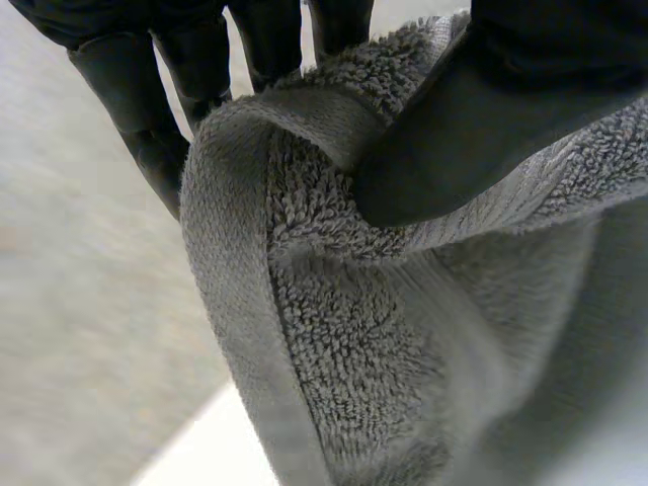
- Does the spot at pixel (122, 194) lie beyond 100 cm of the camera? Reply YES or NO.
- NO
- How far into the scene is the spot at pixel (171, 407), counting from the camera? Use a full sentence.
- The range from the camera to the spot at pixel (171, 407) is 65.5 cm.
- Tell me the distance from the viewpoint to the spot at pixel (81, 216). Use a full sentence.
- Relative to the camera, the spot at pixel (81, 216) sits at a depth of 61.6 cm.
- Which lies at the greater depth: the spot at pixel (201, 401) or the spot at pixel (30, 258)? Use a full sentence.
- Of the spot at pixel (201, 401) and the spot at pixel (30, 258), the more remote from the camera is the spot at pixel (201, 401).
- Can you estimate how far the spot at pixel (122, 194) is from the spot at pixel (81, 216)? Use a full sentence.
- The spot at pixel (81, 216) and the spot at pixel (122, 194) sit about 6.8 cm from each other.
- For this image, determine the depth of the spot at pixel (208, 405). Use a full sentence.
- Seen from the camera, the spot at pixel (208, 405) lies at a depth of 66.5 cm.
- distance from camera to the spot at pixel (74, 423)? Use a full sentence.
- The estimated depth of the spot at pixel (74, 423) from the camera is 59.6 cm.
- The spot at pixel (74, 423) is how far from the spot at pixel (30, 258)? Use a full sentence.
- The distance separating the spot at pixel (30, 258) and the spot at pixel (74, 423) is roughly 25.7 cm.
